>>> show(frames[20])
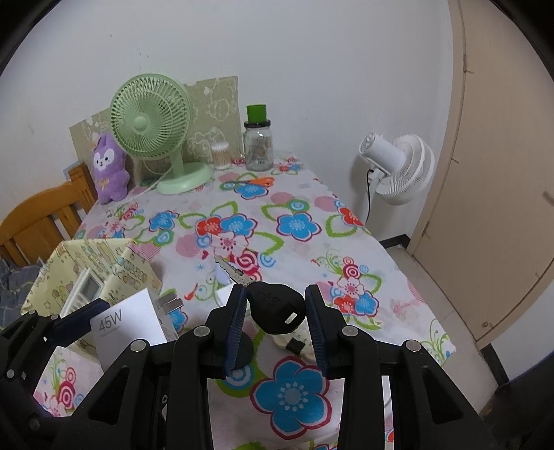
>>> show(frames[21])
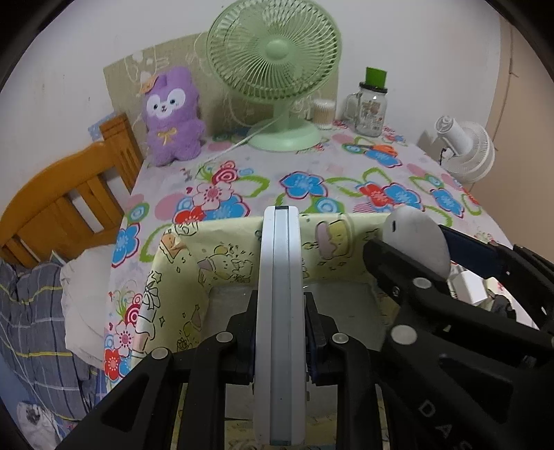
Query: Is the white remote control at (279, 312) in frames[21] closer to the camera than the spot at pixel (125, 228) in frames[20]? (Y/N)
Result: Y
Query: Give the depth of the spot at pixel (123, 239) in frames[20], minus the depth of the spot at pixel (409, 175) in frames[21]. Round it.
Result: -0.13 m
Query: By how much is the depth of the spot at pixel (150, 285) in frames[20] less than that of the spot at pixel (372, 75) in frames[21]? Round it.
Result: 0.09 m
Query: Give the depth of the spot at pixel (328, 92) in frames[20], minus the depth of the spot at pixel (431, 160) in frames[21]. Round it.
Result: 0.19 m
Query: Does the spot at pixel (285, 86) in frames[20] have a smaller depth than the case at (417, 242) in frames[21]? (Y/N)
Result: N
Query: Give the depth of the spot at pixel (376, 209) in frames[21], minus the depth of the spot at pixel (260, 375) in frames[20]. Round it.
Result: 0.09 m
